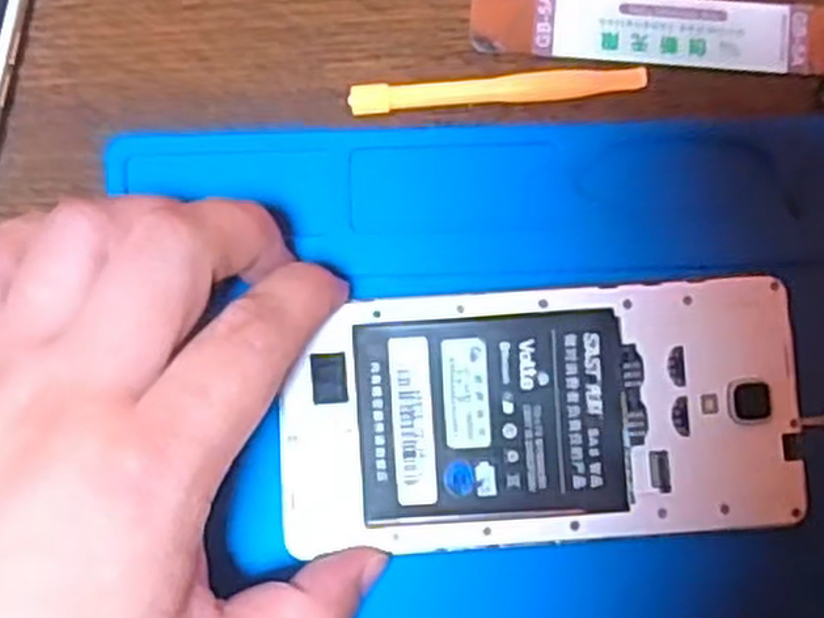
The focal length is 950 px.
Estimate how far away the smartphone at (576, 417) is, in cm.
26.1
